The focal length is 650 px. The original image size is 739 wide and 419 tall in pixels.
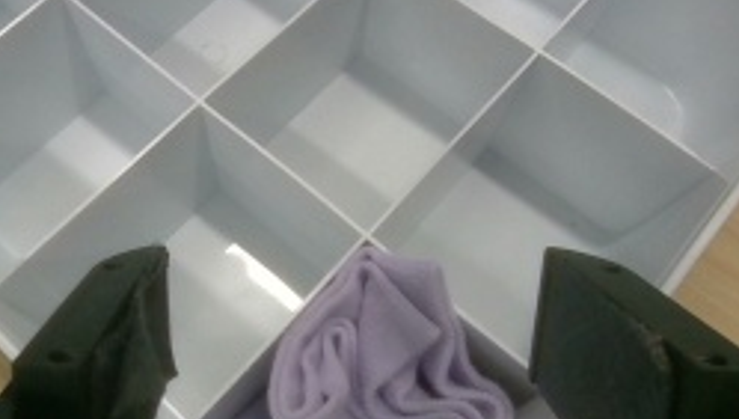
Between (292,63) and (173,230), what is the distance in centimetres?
6.9

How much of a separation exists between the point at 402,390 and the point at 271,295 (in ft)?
0.234

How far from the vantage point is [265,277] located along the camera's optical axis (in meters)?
0.217

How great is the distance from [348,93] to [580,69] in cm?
9.3

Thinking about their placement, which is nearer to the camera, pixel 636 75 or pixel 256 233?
pixel 256 233

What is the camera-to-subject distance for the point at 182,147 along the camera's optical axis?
0.187m

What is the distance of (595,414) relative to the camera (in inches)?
3.38

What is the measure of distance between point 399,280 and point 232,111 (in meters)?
0.079

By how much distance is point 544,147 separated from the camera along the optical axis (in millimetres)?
228

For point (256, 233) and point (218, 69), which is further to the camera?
point (218, 69)

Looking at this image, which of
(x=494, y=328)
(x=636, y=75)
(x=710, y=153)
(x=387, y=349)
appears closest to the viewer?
(x=387, y=349)

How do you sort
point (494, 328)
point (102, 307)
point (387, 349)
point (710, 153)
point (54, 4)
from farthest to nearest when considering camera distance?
point (710, 153), point (494, 328), point (54, 4), point (387, 349), point (102, 307)

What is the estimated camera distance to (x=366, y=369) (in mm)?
162

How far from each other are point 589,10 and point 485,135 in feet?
0.177

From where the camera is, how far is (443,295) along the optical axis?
0.531ft

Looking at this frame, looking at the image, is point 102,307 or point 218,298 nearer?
point 102,307

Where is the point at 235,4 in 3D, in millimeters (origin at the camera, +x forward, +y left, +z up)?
(262, 55, 83)

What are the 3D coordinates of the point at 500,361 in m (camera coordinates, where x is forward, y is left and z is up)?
(0.167, -0.033, -0.039)

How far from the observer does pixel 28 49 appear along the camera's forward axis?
195mm

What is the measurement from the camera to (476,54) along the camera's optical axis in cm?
21.7

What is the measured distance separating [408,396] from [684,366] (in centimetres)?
9.8

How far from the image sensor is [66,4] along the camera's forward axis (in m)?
0.195

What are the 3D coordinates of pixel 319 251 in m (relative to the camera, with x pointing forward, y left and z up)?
(0.203, 0.016, -0.013)
